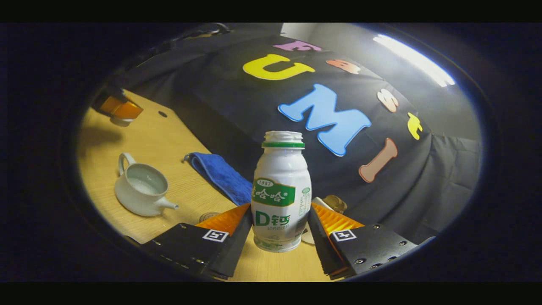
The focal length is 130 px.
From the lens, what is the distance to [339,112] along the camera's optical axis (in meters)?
0.44

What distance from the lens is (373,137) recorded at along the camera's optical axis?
44.6cm

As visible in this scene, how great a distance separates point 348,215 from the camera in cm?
52.7

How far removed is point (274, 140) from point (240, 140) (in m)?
0.43

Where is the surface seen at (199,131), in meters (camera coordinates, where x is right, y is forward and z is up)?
(-0.323, 0.490, 0.156)

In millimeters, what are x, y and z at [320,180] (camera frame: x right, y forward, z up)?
(207, 510, -84)

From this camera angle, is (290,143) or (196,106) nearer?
(290,143)

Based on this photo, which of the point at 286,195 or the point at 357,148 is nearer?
the point at 286,195

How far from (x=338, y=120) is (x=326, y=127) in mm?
72

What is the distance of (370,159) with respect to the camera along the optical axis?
47.5 cm

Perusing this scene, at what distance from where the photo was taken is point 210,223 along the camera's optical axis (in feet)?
0.29

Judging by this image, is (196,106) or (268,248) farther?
(196,106)

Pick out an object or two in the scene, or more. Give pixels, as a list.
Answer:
- white teapot (142, 186)
- round cork coaster (210, 215)
- folded blue cloth (220, 173)
- white water bottle (281, 169)

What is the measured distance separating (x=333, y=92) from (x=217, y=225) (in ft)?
2.01

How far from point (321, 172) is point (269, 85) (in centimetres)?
46.5

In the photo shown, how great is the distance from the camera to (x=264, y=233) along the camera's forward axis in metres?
0.11

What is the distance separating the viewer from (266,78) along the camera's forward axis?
0.42m

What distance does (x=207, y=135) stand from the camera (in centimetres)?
49.7
